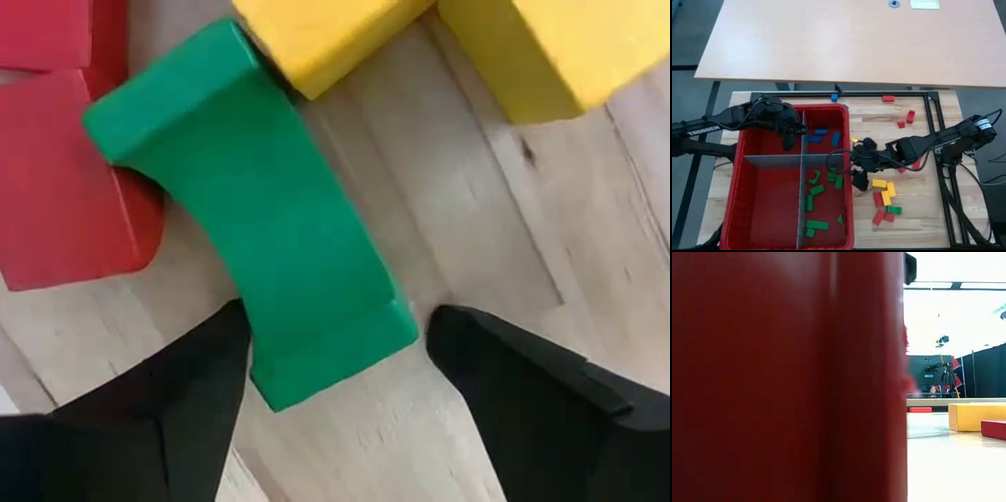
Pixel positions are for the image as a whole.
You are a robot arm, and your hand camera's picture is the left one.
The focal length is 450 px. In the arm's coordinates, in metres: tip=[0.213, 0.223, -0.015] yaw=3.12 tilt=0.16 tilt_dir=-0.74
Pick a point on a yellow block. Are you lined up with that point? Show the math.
Yellow block: pixel (322, 35)
Spot straight below the gripper: (361, 327)
Error right in the image ~ -0.005 m
Error up in the image ~ 0.058 m
Image right, in the arm's axes = (cos(yaw), sin(yaw)) = (cos(3.12), sin(3.12)) = (-1.000, 0.022)
Image up, in the arm's axes = (-sin(yaw), cos(yaw)) = (-0.022, -1.000)
Move = error right * image right + error up * image up = -0.005 * (-1.000, 0.022) + 0.058 * (-0.022, -1.000) = (0.004, -0.058) m
Target = tip + move = (0.213, 0.223) + (0.004, -0.058) = (0.217, 0.165) m
Length of the move = sqrt(0.004**2 + (-0.058)**2) = 0.058 m
Lined up (within 0.02 m)? 0.058 >= 0.02, so no
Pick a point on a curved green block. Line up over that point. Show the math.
Curved green block: pixel (259, 209)
Spot straight below the gripper: (361, 327)
Error right in the image ~ -0.020 m
Error up in the image ~ 0.031 m
Image right, in the arm's axes = (cos(yaw), sin(yaw)) = (cos(3.12), sin(3.12)) = (-1.000, 0.022)
Image up, in the arm's axes = (-sin(yaw), cos(yaw)) = (-0.022, -1.000)
Move = error right * image right + error up * image up = -0.020 * (-1.000, 0.022) + 0.031 * (-0.022, -1.000) = (0.019, -0.031) m
Target = tip + move = (0.213, 0.223) + (0.019, -0.031) = (0.232, 0.192) m
Length of the move = sqrt(0.019**2 + (-0.031)**2) = 0.036 m
Lined up before moving (within 0.02 m)? 0.036 >= 0.02, so no
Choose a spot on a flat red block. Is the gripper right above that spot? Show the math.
Flat red block: pixel (48, 181)
Spot straight below the gripper: (361, 327)
Error right in the image ~ -0.059 m
Error up in the image ~ 0.036 m
Image right, in the arm's axes = (cos(yaw), sin(yaw)) = (cos(3.12), sin(3.12)) = (-1.000, 0.022)
Image up, in the arm's axes = (-sin(yaw), cos(yaw)) = (-0.022, -1.000)
Move = error right * image right + error up * image up = -0.059 * (-1.000, 0.022) + 0.036 * (-0.022, -1.000) = (0.058, -0.037) m
Target = tip + move = (0.213, 0.223) + (0.058, -0.037) = (0.271, 0.186) m
Length of the move = sqrt(0.058**2 + (-0.037)**2) = 0.069 m
Lined up (within 0.02 m)? 0.069 >= 0.02, so no
